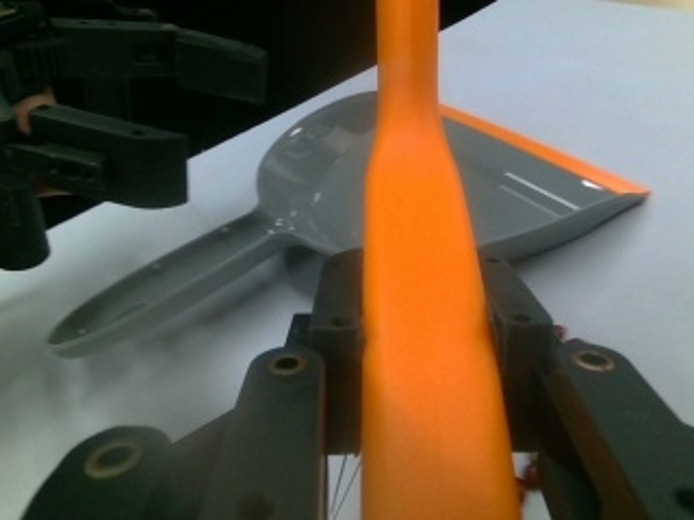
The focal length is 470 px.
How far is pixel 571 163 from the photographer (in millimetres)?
239

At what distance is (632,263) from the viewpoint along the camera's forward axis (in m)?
0.19

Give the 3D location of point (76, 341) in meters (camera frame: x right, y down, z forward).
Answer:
(-0.105, 0.032, 0.187)

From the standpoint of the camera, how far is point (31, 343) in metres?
0.26

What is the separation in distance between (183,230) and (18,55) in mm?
138

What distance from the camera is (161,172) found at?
13.1 cm

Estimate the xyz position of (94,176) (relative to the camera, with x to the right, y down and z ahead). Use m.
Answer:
(-0.068, -0.023, 0.130)

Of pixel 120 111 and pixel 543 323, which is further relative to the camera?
pixel 120 111

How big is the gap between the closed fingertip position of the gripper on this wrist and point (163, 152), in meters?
0.07

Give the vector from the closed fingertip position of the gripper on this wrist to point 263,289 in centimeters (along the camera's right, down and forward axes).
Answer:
(-5.5, 0.8, 12.5)

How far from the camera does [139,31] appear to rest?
0.617 feet

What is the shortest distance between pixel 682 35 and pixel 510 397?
350 mm

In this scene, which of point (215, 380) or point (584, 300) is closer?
point (584, 300)

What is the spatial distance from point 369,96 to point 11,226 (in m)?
0.22

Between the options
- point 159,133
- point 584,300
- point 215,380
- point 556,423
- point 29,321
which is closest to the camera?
point 556,423

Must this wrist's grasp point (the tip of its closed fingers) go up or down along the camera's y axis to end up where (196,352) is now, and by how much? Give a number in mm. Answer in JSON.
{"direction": "down", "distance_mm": 36}

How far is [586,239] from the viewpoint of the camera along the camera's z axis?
0.20 meters

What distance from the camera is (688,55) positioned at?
0.29 m

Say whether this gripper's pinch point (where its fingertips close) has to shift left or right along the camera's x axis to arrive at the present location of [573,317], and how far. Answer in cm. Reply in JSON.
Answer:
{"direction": "right", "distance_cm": 7.4}

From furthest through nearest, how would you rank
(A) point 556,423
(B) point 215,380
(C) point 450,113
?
1. (C) point 450,113
2. (B) point 215,380
3. (A) point 556,423

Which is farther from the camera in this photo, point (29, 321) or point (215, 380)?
point (29, 321)

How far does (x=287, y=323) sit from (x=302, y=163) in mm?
106

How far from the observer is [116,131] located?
12.7 centimetres

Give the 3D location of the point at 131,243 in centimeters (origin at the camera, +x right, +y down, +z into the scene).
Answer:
(-13.5, -1.0, 30.2)

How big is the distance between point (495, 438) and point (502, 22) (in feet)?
1.39

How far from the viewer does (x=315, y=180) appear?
11.01 inches

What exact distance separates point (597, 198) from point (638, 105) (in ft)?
0.32
